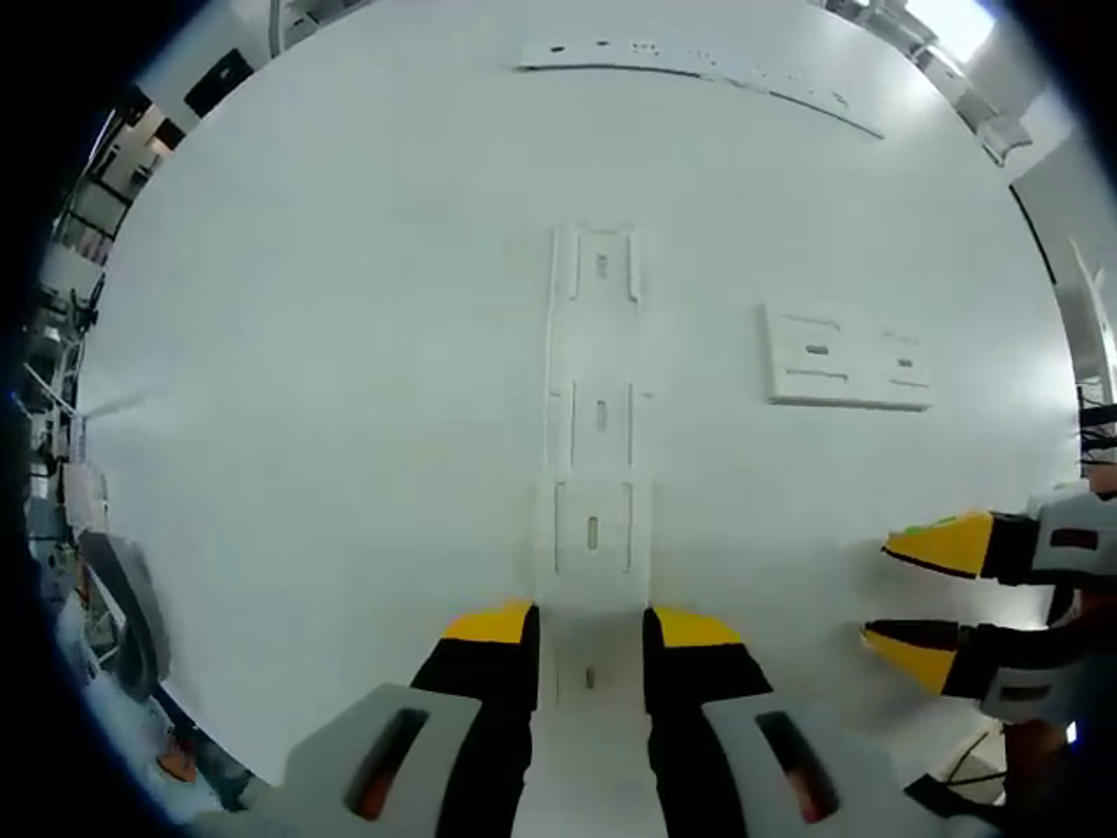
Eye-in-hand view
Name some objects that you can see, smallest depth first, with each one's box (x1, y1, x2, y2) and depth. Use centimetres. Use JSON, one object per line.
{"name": "white rectangular plastic plate", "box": [534, 478, 651, 615], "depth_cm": 12.3}
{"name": "white rectangular plastic plate", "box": [761, 306, 934, 410], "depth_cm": 12.8}

